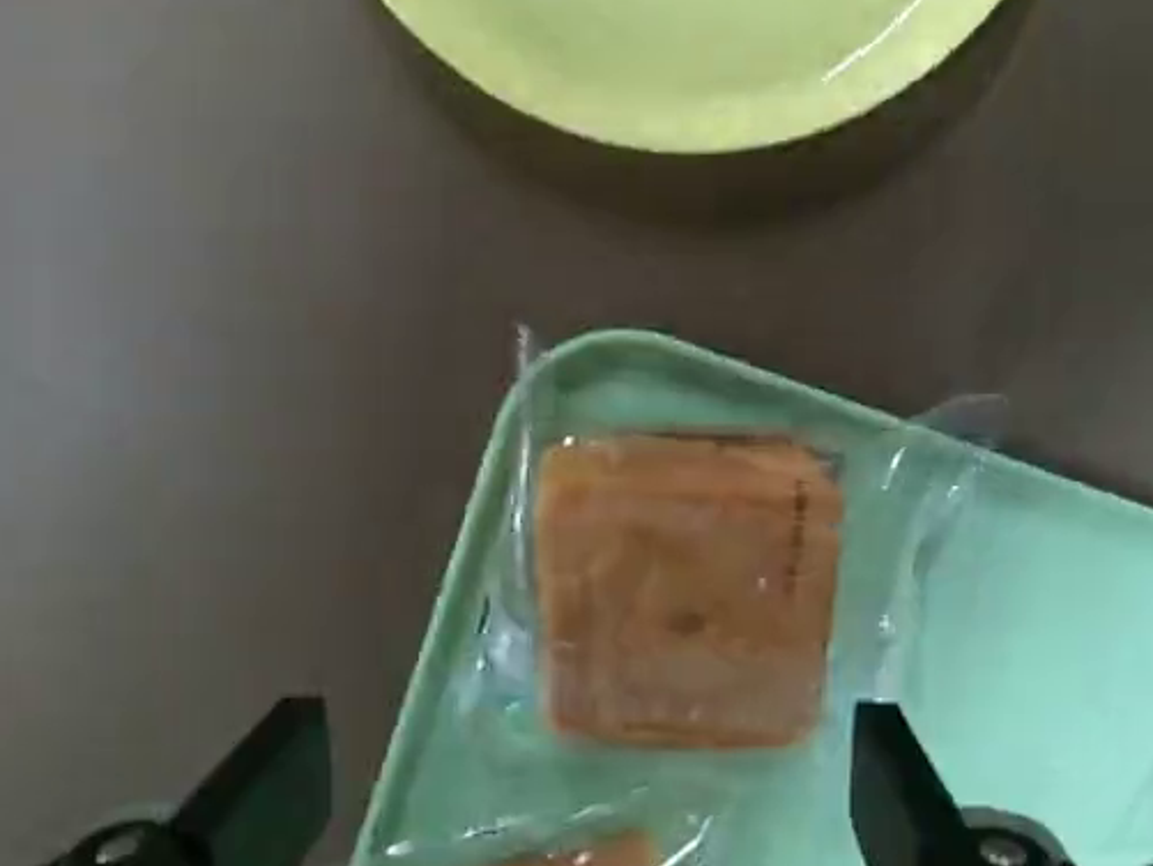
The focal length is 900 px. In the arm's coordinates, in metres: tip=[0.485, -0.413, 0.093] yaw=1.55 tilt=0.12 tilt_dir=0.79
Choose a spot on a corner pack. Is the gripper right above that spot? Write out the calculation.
Corner pack: pixel (684, 586)
Spot straight below the gripper: (591, 590)
Gap right in the image ≈ 0.022 m
Gap up in the image ≈ 0.001 m
Image right, in the arm's axes = (cos(yaw), sin(yaw)) = (cos(1.55), sin(1.55)) = (0.021, 1.000)
Image up, in the arm's axes = (-sin(yaw), cos(yaw)) = (-1.000, 0.021)
Move = gap right · image right + gap up · image up = 0.022 · (0.021, 1.000) + 0.001 · (-1.000, 0.021) = (-0.001, 0.022) m
Target = tip + move = (0.485, -0.413) + (-0.001, 0.022) = (0.484, -0.391) m
Length of the move = √((-0.001)² + 0.022²) = 0.022 m
Lined up (within 0.02 m)? 0.022 ≥ 0.02, so no
